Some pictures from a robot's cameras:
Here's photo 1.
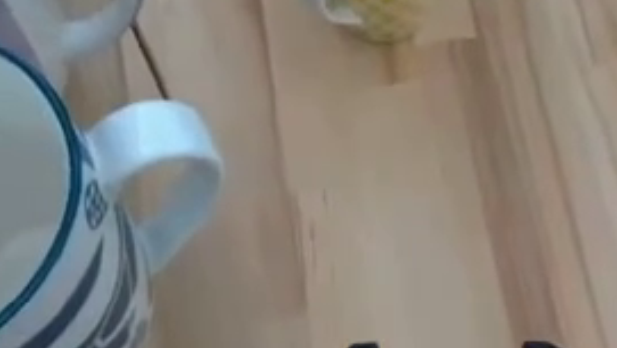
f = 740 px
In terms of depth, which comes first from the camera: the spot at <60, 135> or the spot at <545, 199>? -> The spot at <60, 135>.
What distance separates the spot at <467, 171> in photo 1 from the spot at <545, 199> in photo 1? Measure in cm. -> 4.9 centimeters.
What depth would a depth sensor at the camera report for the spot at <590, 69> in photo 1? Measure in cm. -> 47.2 centimeters.
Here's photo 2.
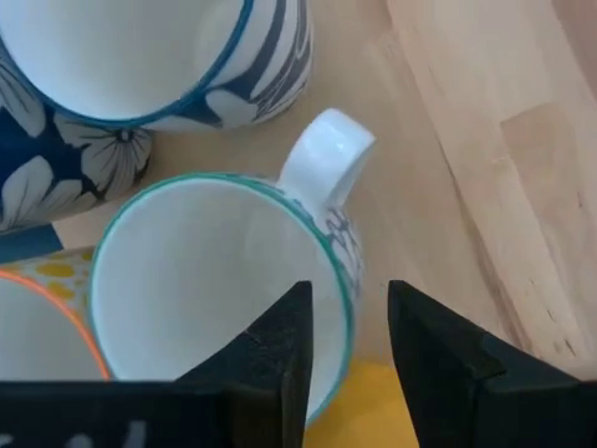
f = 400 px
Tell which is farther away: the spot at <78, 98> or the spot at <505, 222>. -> The spot at <505, 222>.
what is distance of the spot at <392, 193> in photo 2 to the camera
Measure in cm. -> 34.6 centimeters.
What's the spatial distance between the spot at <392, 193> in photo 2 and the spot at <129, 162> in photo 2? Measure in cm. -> 21.5 centimeters.
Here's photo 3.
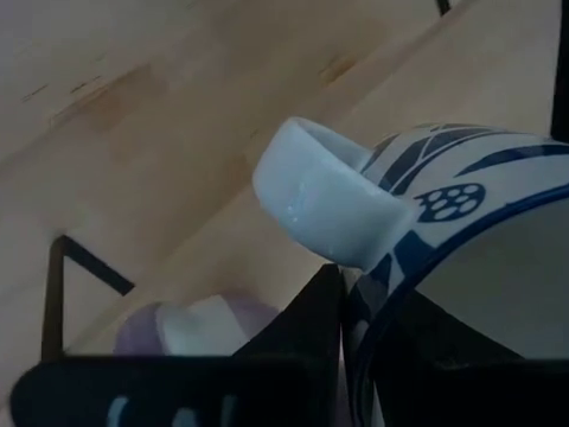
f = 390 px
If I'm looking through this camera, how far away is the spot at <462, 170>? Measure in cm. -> 7.8 centimeters.
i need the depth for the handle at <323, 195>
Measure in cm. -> 7.4 centimeters.
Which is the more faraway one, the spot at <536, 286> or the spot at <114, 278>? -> The spot at <114, 278>.
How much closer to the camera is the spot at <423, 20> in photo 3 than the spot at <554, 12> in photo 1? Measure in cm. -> 13.0 centimeters.
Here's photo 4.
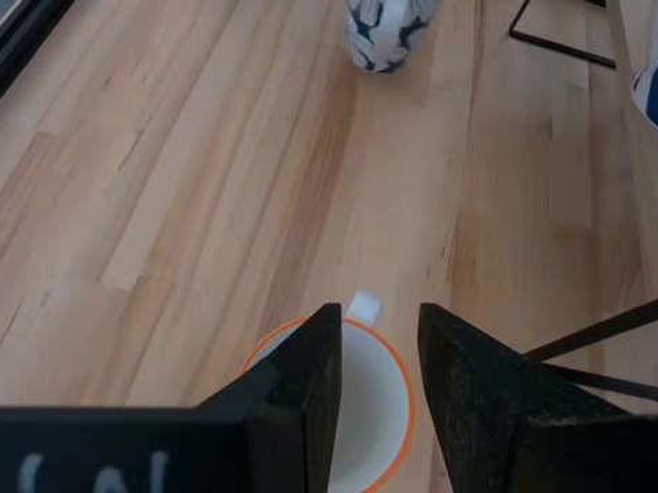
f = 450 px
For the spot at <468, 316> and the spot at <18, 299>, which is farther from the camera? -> The spot at <468, 316>.
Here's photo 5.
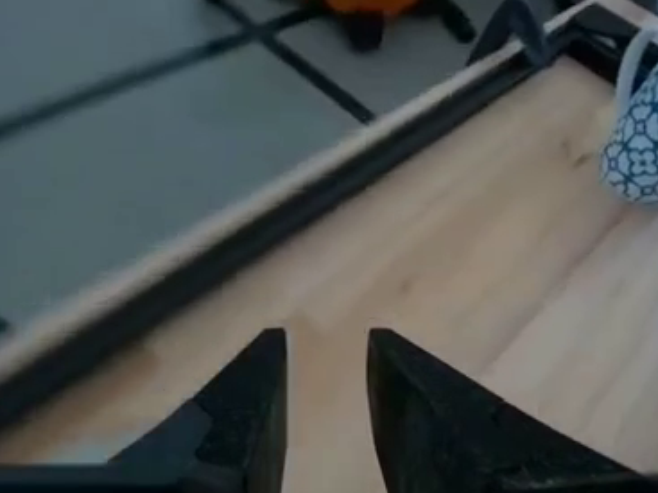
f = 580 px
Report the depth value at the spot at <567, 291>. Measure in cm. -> 38.4 centimeters.
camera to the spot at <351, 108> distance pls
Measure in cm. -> 186.0 centimeters.
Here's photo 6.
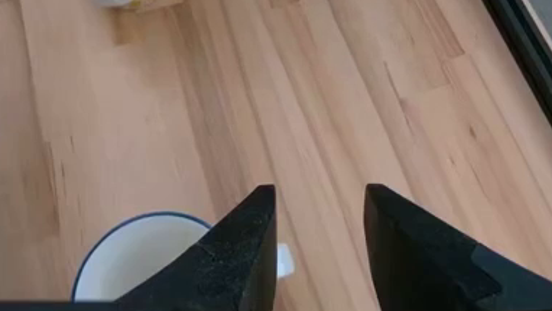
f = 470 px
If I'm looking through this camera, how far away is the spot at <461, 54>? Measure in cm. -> 39.3 centimeters.
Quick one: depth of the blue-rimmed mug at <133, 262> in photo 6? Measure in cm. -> 23.9 centimeters.
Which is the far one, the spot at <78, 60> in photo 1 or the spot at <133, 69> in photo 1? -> The spot at <133, 69> in photo 1.
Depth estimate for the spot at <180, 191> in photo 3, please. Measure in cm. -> 31.7 centimeters.
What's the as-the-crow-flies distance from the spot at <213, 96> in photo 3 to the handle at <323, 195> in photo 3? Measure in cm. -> 25.1 centimeters.
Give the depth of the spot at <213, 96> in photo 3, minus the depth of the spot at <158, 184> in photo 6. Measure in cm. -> -5.5 centimeters.
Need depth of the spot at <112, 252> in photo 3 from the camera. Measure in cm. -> 31.1 centimeters.
